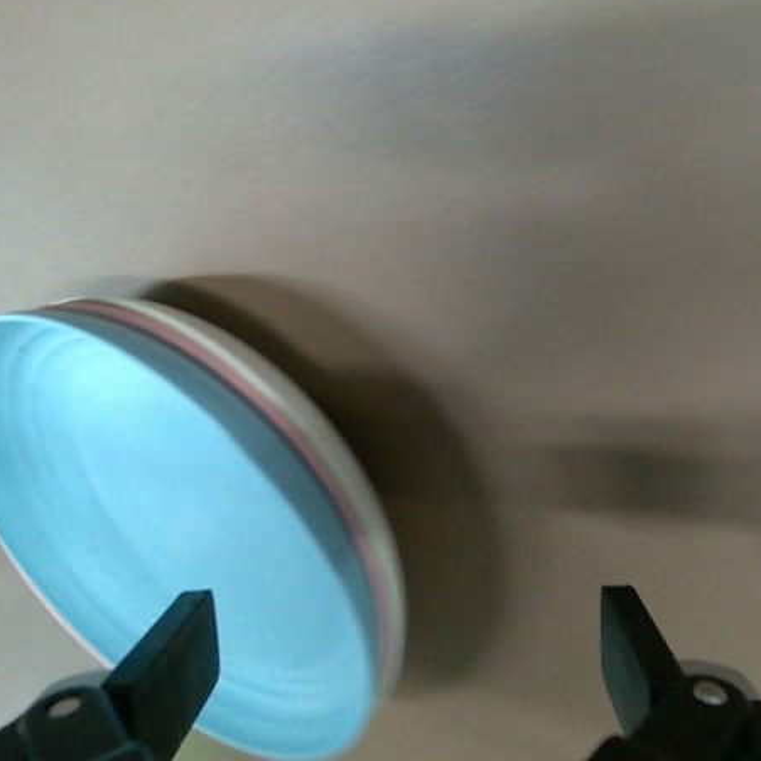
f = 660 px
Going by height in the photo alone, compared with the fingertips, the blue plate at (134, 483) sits higher.
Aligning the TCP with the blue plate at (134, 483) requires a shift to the left.
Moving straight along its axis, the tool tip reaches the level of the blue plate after 12 cm.
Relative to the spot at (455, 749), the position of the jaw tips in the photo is higher.
